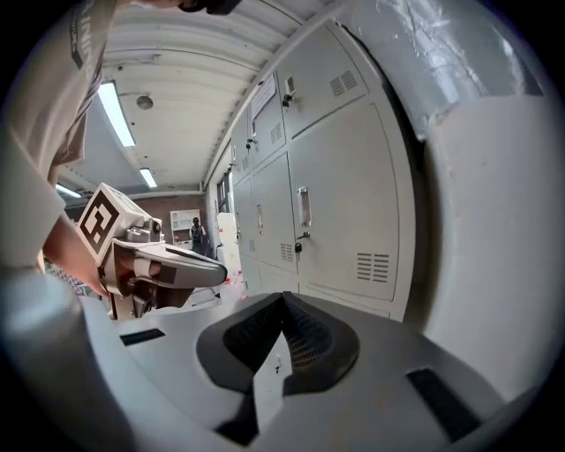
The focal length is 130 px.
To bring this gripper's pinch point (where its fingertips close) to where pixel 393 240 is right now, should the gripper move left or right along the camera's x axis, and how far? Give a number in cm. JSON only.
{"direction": "right", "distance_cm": 21.7}

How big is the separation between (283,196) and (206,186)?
4.54 m

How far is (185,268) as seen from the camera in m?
0.12

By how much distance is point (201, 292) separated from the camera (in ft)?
6.68

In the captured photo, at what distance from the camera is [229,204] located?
3.30 m

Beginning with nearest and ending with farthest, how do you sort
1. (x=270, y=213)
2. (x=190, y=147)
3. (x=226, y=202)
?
1. (x=270, y=213)
2. (x=190, y=147)
3. (x=226, y=202)

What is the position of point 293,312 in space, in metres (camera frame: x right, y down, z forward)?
(0.007, 0.062, 0.086)

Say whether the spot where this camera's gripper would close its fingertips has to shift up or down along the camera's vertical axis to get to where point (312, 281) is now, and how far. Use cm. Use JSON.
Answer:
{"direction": "down", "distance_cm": 11.6}

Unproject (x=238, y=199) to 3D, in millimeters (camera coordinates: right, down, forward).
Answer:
(-276, -162, 793)

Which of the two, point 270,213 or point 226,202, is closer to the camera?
point 270,213

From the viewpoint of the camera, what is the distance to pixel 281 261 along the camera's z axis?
51.1 cm

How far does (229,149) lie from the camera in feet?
7.37

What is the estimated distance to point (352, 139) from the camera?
0.813ft

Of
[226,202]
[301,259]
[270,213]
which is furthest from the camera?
[226,202]

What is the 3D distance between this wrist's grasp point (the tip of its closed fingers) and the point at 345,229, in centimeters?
24.4

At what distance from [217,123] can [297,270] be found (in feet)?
8.93

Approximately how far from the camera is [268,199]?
0.53m

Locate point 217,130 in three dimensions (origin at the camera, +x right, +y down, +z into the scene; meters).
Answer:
(-1.244, -1.812, 2.050)

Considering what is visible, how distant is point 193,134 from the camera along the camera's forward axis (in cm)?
198.3

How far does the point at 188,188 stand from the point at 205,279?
16.396 feet

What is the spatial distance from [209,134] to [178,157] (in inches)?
46.60

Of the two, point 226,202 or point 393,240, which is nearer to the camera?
point 393,240

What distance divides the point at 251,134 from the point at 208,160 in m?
3.27

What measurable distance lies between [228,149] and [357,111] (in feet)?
8.76

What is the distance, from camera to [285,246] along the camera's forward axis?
479mm

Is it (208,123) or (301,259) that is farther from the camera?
(208,123)

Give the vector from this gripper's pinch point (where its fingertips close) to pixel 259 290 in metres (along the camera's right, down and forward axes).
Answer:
(-0.131, 0.308, 0.598)
